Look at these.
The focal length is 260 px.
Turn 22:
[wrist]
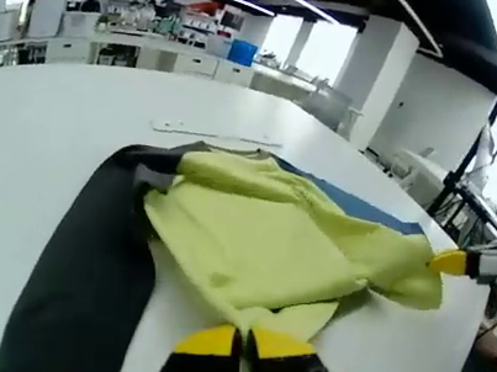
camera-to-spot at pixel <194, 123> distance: 0.534 m.
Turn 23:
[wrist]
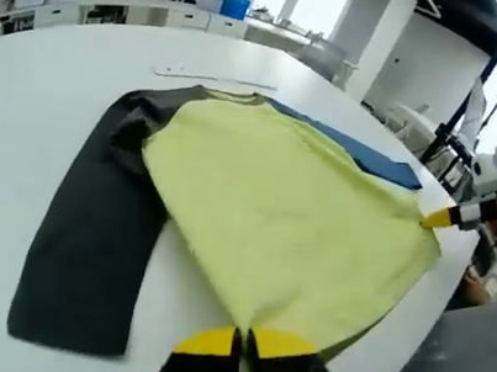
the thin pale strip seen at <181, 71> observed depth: 0.495 m.
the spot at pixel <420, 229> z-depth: 0.339 m.
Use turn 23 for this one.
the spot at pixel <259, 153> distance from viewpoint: 0.293 m.
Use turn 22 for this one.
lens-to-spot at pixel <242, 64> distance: 2.448 m.
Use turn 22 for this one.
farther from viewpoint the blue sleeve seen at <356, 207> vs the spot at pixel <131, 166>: The blue sleeve seen at <356, 207>.
